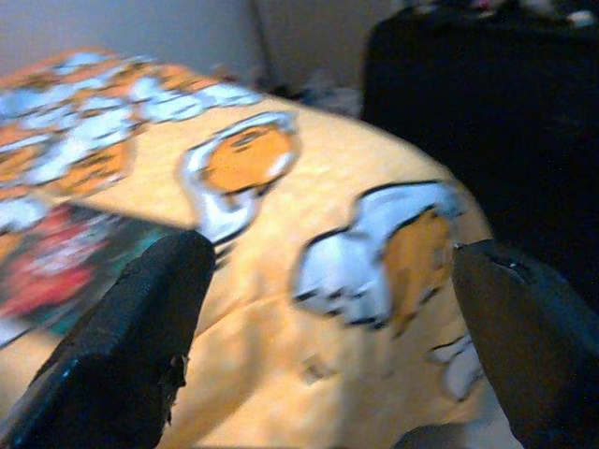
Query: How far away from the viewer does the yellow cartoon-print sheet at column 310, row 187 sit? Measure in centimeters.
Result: I'd estimate 40.9 centimeters.
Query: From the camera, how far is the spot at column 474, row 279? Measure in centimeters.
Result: About 8.9 centimeters from the camera.
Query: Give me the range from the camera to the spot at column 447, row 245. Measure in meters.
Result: Maybe 0.449 meters.
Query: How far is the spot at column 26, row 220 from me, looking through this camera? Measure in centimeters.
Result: Looks like 47.5 centimeters.
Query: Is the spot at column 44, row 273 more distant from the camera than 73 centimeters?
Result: nope
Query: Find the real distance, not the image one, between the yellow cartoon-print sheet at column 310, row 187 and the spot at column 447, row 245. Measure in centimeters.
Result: Approximately 18.0 centimeters.
